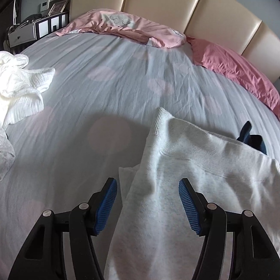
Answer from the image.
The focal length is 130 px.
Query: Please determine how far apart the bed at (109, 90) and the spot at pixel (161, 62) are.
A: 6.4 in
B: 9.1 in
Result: B
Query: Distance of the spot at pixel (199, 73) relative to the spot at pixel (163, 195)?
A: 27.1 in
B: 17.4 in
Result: B
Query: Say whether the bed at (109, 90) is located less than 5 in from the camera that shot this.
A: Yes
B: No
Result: B
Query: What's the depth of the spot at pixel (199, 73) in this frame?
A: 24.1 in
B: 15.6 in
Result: B
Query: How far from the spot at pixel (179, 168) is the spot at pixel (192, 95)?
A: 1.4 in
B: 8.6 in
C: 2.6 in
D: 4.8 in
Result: B
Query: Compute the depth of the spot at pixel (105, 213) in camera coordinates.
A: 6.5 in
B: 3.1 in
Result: B
